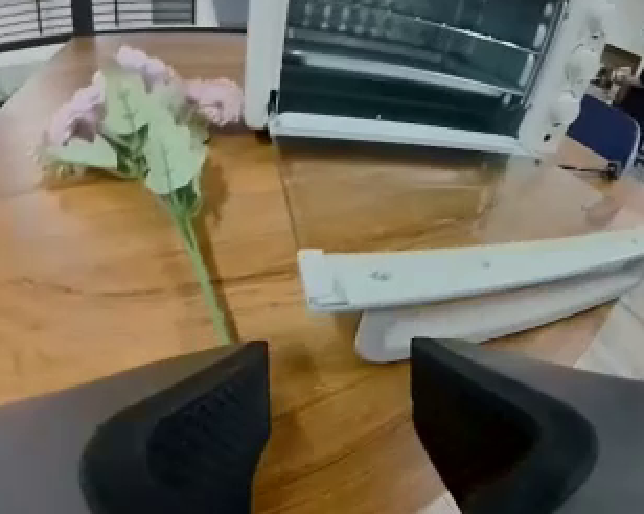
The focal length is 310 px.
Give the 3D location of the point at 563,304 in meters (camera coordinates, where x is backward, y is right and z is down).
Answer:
(-0.171, 0.149, 0.036)

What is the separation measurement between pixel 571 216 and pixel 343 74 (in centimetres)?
30.1

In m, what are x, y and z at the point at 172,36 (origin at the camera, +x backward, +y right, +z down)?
(-0.657, -0.405, -0.556)

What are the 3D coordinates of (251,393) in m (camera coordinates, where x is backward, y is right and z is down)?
(-0.091, -0.020, 0.040)

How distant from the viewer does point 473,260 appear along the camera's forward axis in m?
0.137

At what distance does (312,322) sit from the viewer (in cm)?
17.1

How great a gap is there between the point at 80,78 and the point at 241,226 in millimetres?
438

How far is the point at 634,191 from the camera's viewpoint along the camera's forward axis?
40.2 cm

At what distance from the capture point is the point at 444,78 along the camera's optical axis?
0.295 meters

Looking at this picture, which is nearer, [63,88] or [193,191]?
[193,191]

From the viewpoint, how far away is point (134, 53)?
0.640 feet

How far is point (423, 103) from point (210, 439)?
389mm

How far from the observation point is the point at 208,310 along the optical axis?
0.547 ft

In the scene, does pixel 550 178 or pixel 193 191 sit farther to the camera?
pixel 550 178

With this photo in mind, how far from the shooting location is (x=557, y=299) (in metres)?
0.166

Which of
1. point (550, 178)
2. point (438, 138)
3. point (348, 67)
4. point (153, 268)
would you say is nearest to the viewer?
point (153, 268)

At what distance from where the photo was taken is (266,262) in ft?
0.640

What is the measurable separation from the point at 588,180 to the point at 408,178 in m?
0.342

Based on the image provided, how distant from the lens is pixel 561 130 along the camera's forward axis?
0.339 meters

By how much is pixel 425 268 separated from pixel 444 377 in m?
0.056

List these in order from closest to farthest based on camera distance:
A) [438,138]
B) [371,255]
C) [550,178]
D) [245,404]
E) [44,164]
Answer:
[245,404], [371,255], [44,164], [438,138], [550,178]

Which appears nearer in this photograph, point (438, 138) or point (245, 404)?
point (245, 404)

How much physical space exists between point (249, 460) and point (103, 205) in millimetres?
199
